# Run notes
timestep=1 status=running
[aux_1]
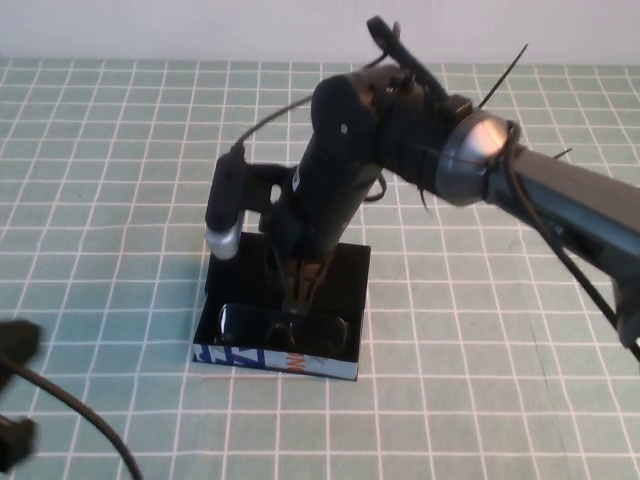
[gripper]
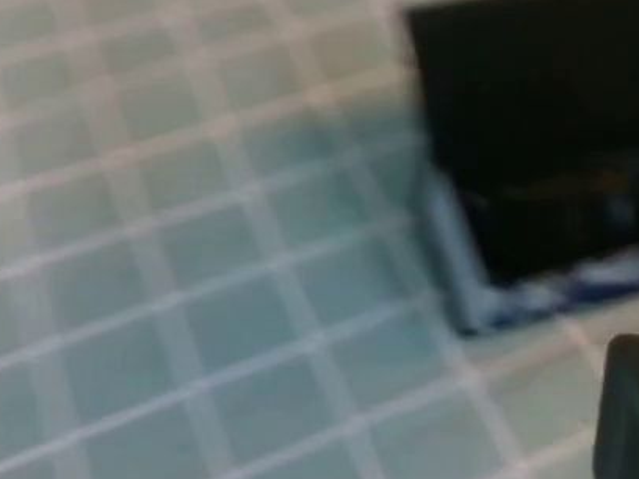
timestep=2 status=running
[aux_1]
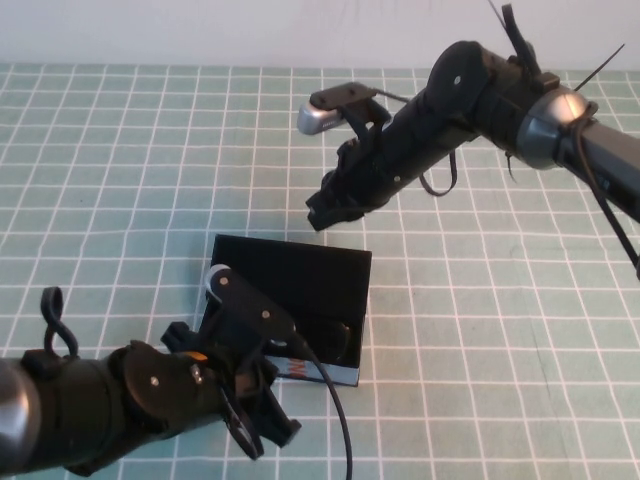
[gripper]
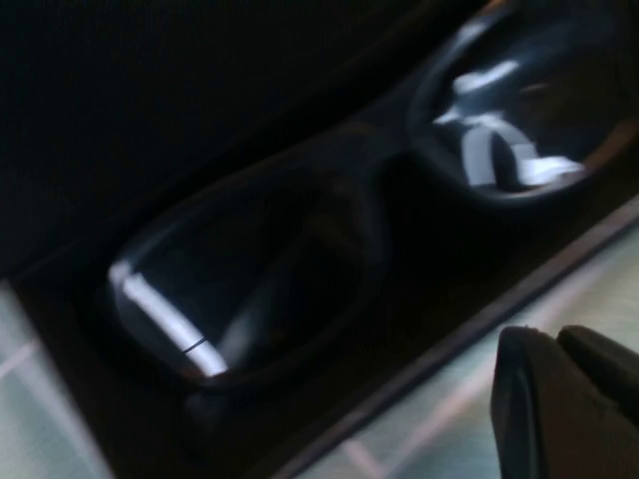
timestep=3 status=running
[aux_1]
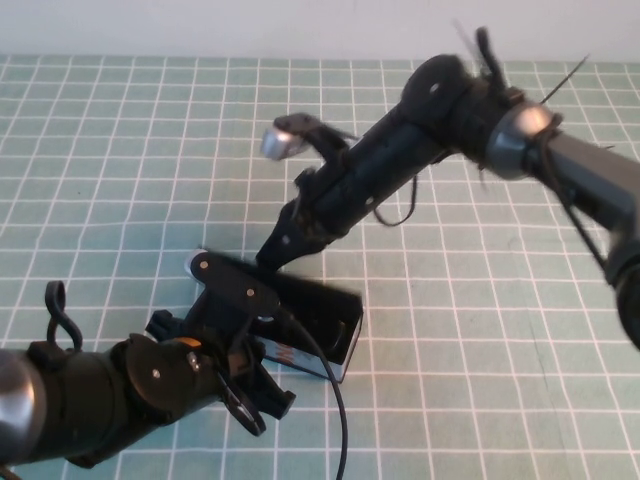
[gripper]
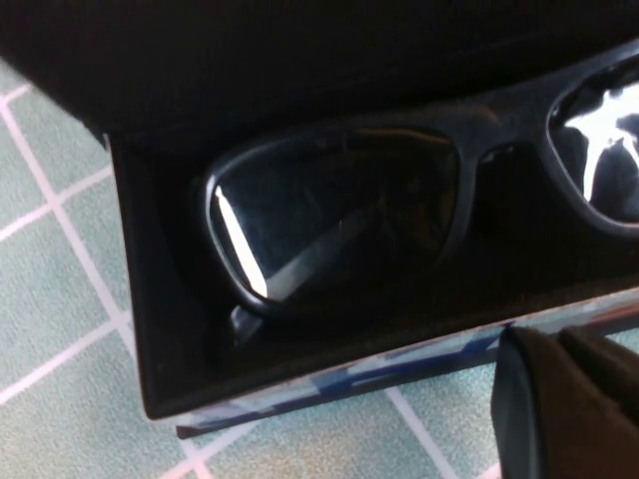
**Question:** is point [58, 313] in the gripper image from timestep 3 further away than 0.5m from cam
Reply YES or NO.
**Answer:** NO

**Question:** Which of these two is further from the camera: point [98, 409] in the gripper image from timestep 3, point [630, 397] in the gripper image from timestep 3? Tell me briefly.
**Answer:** Farther: point [98, 409] in the gripper image from timestep 3

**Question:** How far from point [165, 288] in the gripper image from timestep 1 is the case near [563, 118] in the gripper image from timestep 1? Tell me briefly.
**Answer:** ~0.170m

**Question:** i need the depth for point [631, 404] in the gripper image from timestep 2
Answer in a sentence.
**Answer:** I'd estimate 0.082m.

